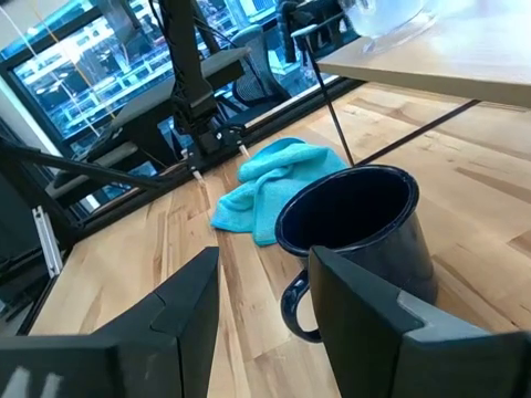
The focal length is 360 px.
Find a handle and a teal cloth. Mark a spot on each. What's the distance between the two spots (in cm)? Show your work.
Handle: pixel (298, 287), depth ≈ 24.2 cm
Teal cloth: pixel (292, 161), depth ≈ 51.4 cm
Difference in the image plane ≈ 12.1 cm
Depth difference = 51.4 - 24.2 = 27.2 cm
Distance = √(difference in the image plane² + depth difference²) = √(12.1² + 27.2²) = 29.8 cm
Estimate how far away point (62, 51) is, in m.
3.356
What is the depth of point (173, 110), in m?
0.701
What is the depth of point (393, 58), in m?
0.293
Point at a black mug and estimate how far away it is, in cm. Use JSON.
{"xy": [350, 215], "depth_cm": 30.4}
